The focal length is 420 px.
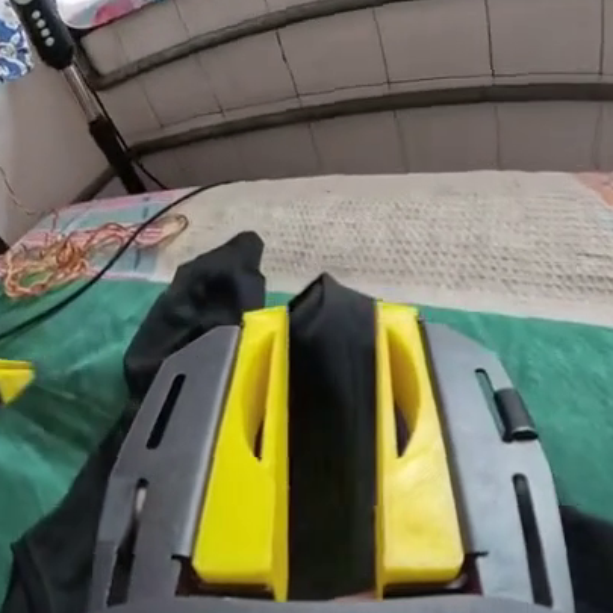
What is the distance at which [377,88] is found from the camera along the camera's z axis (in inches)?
47.08

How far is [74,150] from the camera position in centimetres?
148.0

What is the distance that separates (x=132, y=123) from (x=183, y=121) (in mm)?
249

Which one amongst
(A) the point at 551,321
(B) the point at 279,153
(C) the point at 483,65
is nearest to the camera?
(A) the point at 551,321

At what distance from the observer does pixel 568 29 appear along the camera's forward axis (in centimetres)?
85.2

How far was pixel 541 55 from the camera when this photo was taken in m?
0.936

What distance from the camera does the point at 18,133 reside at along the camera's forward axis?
4.174ft

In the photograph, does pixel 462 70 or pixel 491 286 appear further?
pixel 462 70

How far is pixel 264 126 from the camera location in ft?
4.672

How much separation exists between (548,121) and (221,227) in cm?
98.5

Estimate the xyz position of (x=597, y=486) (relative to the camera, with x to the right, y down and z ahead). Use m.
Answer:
(0.269, 0.166, 0.314)

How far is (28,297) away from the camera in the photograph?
0.866 meters

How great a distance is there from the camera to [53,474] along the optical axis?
0.537 m

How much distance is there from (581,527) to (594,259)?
381 millimetres

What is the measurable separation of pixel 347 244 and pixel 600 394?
1.432ft

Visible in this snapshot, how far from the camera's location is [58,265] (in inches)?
35.69

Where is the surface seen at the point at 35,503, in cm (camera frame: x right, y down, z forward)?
(-40.3, 28.2, 51.0)

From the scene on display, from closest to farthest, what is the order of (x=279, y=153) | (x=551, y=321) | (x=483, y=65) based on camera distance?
(x=551, y=321), (x=483, y=65), (x=279, y=153)

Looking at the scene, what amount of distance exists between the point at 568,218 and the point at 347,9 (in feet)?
2.940

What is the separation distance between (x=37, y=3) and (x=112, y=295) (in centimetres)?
90.2

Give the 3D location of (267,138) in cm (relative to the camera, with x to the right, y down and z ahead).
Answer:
(-14.5, -60.3, 145.9)

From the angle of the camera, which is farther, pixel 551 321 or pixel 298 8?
pixel 298 8
